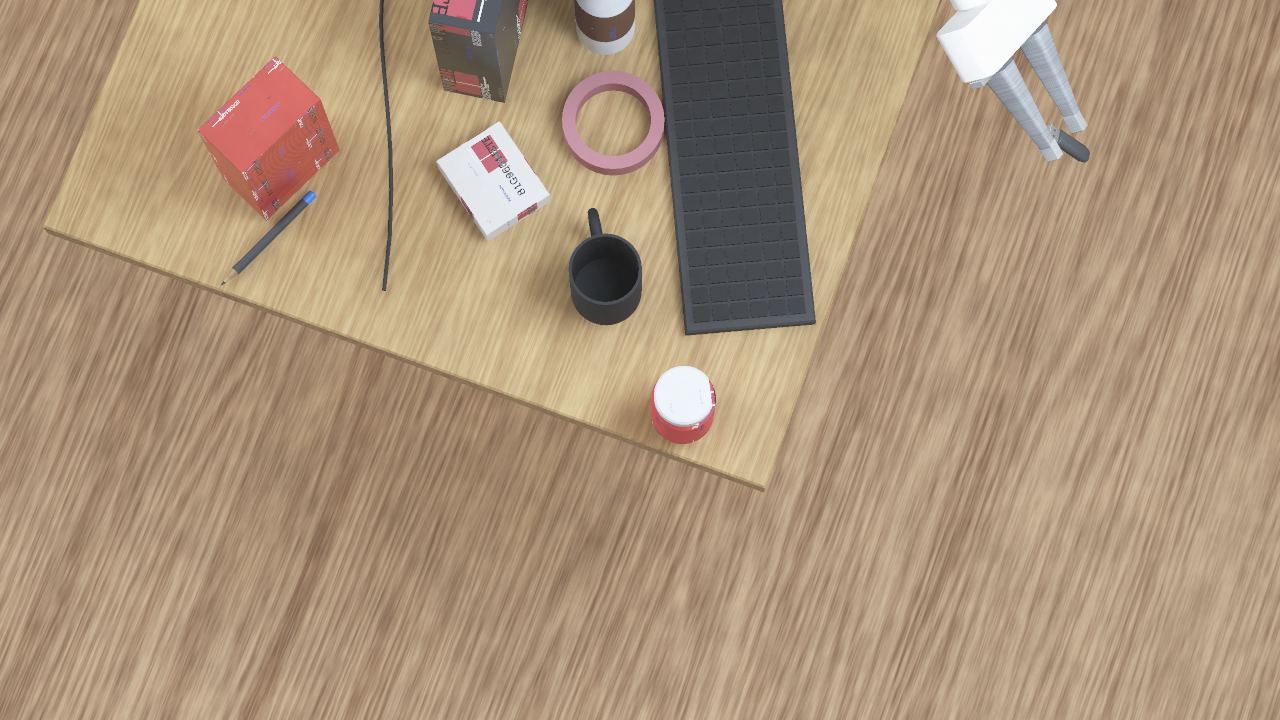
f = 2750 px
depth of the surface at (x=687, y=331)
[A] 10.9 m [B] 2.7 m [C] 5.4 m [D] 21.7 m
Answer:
B
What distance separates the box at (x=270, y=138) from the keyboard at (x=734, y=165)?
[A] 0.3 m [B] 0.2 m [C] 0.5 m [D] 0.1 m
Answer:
C
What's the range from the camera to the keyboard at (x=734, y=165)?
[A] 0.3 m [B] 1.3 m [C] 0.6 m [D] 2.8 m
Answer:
D
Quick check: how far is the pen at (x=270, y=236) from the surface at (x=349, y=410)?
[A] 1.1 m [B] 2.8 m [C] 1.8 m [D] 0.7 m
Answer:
D
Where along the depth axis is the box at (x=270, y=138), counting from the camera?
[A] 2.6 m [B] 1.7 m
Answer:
A
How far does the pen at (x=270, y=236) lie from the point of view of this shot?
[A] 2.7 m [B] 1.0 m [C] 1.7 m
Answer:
A
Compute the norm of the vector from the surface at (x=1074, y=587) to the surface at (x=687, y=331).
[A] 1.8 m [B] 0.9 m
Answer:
B
